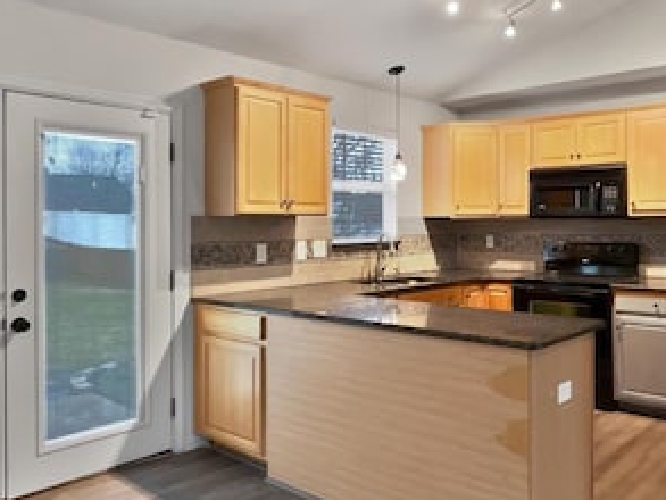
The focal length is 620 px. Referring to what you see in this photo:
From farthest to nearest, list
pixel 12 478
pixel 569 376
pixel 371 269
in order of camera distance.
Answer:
1. pixel 371 269
2. pixel 12 478
3. pixel 569 376

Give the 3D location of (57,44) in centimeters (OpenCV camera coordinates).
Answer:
(-143, -108, 343)

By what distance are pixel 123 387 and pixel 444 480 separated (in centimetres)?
209

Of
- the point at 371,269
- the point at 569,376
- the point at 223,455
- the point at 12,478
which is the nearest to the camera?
the point at 569,376

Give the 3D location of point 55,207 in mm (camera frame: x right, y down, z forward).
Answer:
(-1459, -216, 3439)

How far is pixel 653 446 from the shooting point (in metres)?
3.72

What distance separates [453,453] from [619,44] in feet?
11.7

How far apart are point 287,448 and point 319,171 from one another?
1865 mm

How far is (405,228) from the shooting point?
565 cm

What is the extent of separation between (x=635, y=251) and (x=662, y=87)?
1.32 m

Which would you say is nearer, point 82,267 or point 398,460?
point 398,460

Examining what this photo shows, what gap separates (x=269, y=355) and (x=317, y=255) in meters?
1.54

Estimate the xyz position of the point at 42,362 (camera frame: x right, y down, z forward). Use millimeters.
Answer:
(-1520, 603, 3388)

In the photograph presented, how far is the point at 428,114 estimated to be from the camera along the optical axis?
581 cm

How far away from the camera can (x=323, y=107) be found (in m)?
4.24

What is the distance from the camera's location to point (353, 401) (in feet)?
9.44

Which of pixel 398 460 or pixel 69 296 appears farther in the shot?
pixel 69 296

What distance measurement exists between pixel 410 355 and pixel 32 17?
258 cm

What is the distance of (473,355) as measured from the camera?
2404 millimetres

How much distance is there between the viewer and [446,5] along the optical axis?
4.20 m

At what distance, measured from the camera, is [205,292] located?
4046 millimetres

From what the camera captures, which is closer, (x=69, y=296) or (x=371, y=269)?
(x=69, y=296)

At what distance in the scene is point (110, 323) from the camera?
12.1ft
